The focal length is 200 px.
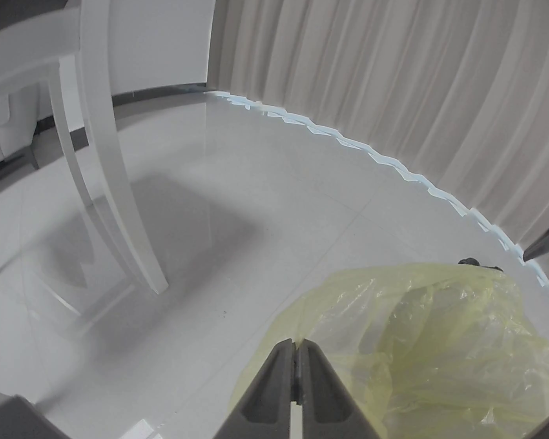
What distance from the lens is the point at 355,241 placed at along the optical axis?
510 mm

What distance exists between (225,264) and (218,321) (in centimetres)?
11.8

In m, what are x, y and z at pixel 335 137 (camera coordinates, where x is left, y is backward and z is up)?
(-0.378, -1.219, 0.524)

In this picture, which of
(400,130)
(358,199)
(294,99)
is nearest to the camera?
(358,199)

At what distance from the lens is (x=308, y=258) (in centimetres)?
44.0

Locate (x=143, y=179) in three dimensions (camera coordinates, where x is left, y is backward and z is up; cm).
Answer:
(40.3, -56.8, 12.9)

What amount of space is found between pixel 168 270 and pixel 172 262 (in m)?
0.020

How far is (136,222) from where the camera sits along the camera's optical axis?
225mm

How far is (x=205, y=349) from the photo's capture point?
0.877 feet

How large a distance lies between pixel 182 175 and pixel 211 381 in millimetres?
558

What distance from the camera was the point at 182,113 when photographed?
3.713 feet

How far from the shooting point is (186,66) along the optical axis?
4.719 ft

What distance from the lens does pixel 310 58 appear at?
42.82 inches

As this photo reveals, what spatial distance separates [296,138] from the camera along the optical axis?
1047mm

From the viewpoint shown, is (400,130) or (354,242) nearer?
(354,242)

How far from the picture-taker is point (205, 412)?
0.199m

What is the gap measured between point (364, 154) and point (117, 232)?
1.176m

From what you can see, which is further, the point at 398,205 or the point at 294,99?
the point at 294,99

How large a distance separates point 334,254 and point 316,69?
1.241 metres

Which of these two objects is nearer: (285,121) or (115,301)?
(115,301)

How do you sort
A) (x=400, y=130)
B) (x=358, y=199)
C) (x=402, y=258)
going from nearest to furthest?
(x=402, y=258), (x=358, y=199), (x=400, y=130)

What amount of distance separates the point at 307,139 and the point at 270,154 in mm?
354

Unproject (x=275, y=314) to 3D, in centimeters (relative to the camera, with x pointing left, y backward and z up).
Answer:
(-0.1, -33.0, -16.4)
